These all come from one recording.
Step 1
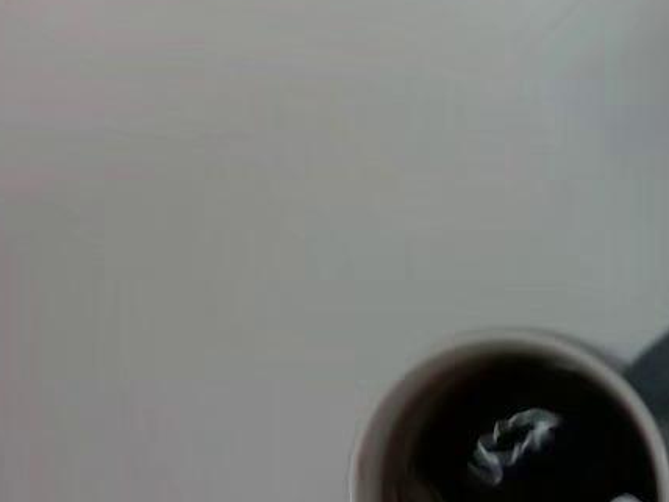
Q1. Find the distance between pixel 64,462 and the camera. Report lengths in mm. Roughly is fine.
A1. ~382 mm.

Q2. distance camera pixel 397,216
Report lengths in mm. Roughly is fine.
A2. ~354 mm.

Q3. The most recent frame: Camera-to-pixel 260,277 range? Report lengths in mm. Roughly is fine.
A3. ~369 mm.

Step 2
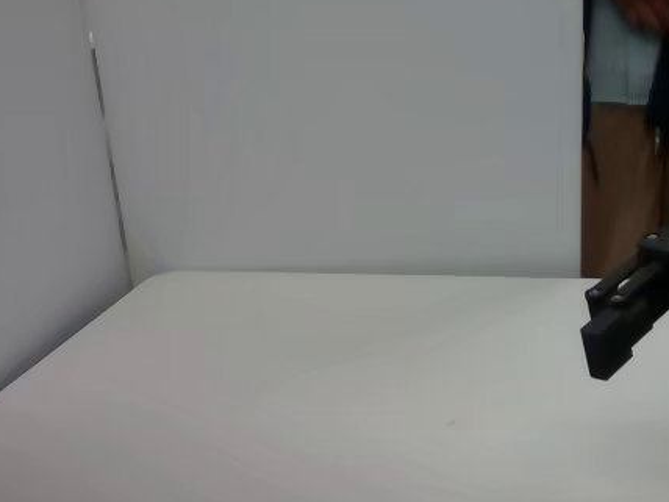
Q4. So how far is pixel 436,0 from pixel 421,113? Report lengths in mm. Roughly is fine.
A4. ~89 mm.

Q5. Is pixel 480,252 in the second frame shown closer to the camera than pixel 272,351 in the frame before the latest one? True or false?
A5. False.

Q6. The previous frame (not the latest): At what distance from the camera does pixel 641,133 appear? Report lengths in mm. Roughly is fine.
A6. ~329 mm.

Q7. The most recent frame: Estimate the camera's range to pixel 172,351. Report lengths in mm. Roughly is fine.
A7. ~694 mm.

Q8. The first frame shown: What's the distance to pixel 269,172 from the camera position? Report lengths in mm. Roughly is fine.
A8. ~379 mm.

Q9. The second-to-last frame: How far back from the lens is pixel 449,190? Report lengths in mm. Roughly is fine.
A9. ~349 mm.

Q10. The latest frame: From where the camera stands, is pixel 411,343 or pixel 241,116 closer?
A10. Pixel 411,343.

